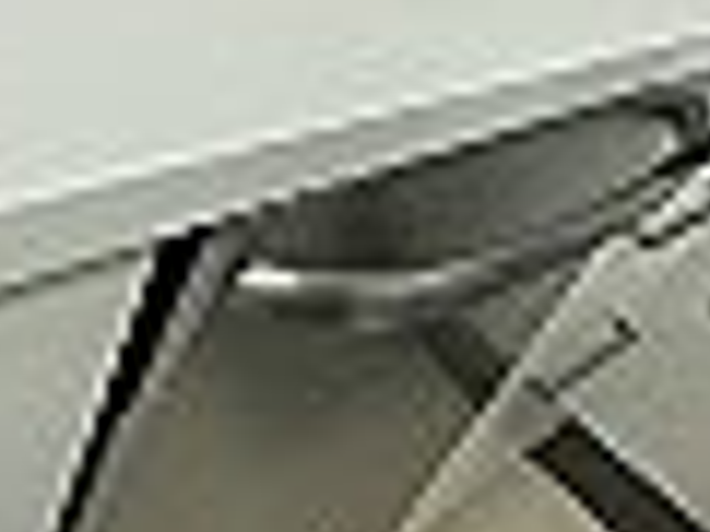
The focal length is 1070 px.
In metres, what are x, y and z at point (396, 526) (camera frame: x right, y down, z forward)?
(0.047, 0.307, 1.299)

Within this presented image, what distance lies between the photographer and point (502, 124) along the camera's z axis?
1.945 ft

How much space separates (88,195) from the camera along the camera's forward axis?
0.372 meters

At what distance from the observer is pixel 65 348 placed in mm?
471

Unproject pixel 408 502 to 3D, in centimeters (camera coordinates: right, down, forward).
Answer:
(5.8, 26.5, 123.6)

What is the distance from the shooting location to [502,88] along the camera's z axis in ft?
1.865

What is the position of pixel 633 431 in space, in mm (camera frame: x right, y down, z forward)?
(403, 241, 1632)

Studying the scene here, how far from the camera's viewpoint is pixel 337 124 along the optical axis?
47.0cm

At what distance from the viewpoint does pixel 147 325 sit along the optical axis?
515 millimetres

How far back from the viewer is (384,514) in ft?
3.893

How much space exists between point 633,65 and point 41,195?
1.469ft

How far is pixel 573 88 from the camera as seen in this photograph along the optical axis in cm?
63.8

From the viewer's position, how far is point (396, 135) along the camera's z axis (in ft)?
1.689
